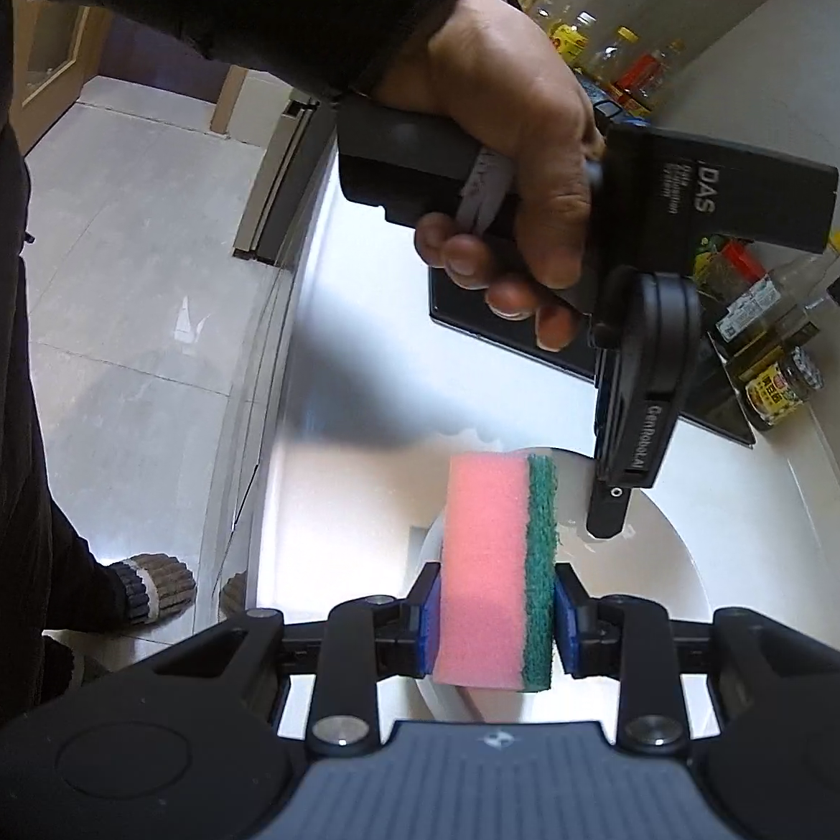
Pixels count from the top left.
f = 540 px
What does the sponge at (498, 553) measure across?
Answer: 2.7 centimeters
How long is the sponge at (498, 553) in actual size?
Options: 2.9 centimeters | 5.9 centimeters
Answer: 5.9 centimeters
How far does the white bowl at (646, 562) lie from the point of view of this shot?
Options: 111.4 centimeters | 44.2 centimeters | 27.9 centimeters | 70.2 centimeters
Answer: 27.9 centimeters
